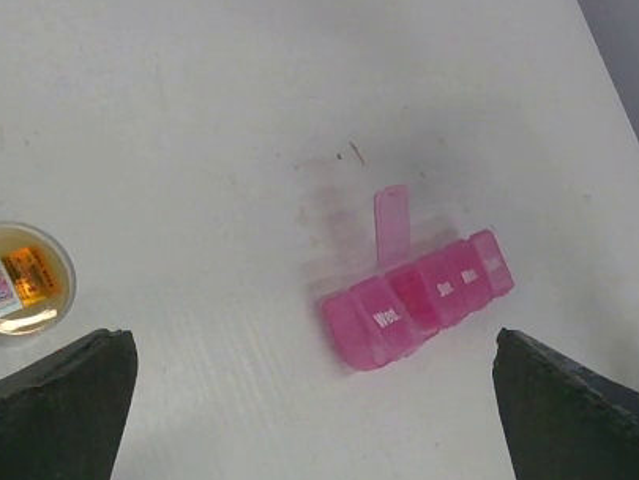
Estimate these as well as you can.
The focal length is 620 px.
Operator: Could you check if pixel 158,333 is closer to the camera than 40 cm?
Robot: Yep.
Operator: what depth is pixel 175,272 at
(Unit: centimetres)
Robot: About 25.0 cm.
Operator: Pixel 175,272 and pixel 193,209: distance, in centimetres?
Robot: About 3.1 cm.
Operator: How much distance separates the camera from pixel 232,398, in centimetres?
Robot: About 24.7 cm.
